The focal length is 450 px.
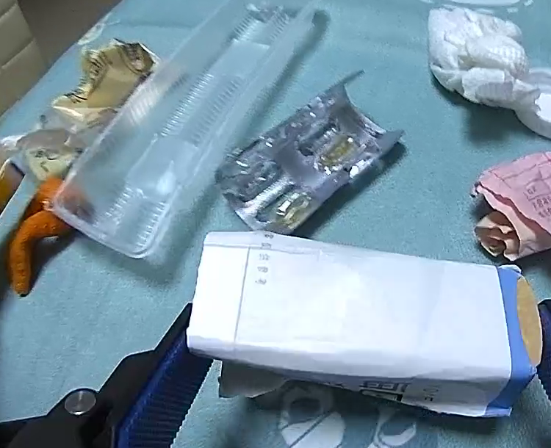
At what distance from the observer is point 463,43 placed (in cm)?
18.3

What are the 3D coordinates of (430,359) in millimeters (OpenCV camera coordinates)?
(33, 31, 94)

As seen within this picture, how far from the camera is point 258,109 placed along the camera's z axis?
21.3 centimetres

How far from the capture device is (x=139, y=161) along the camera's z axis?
20.8cm

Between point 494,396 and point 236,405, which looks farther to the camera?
point 236,405

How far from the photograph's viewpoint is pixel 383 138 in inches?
7.31

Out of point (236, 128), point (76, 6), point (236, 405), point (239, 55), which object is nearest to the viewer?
point (236, 405)

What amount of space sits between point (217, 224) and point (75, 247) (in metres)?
0.07

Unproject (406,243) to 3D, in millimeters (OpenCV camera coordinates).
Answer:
(49, 7, 164)

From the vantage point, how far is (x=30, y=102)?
0.26m

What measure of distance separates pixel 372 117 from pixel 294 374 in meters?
0.13

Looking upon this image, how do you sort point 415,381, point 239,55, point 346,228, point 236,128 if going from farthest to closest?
point 239,55
point 236,128
point 346,228
point 415,381

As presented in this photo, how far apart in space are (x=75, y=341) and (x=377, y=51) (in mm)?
201

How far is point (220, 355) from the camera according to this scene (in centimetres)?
10.2

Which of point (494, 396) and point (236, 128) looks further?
point (236, 128)

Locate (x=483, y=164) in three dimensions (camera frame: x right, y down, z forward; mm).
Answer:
(87, -25, 176)

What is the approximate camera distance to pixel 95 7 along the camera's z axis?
6.301ft

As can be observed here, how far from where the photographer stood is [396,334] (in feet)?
0.32

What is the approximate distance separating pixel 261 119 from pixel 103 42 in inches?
5.89

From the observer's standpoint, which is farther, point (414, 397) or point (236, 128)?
point (236, 128)

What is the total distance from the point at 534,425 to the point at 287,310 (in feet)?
0.31

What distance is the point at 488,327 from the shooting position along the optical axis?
9.6 centimetres

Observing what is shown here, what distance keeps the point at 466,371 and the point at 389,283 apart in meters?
0.03
